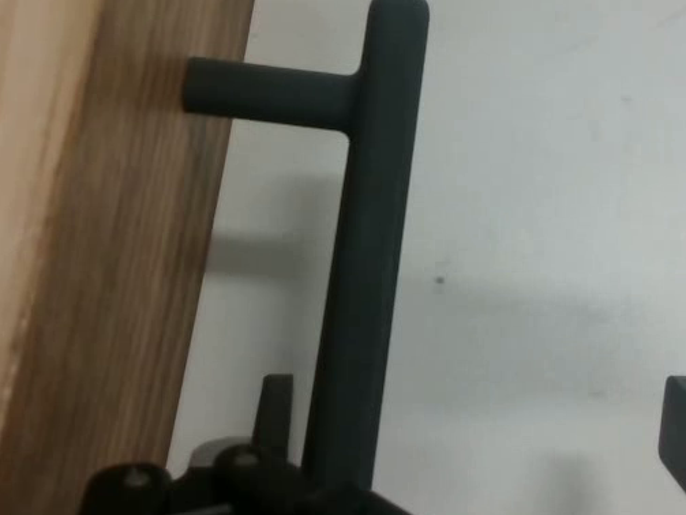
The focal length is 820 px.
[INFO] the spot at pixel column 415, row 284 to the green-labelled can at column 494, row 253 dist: No green-labelled can in view
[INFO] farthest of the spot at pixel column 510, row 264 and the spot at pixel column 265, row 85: The spot at pixel column 510, row 264
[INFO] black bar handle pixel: column 371, row 224
